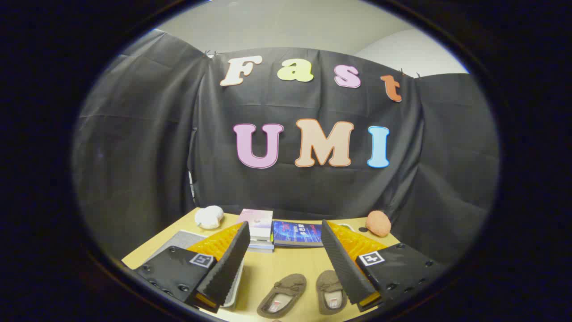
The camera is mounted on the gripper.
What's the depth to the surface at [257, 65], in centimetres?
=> ~75.0 cm
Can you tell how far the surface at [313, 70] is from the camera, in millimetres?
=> ~753 mm
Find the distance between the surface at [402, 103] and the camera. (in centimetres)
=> ~76.4 cm
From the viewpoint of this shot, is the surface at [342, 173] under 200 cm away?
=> yes
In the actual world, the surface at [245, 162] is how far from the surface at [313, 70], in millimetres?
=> ~813 mm
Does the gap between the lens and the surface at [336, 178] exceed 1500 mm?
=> no
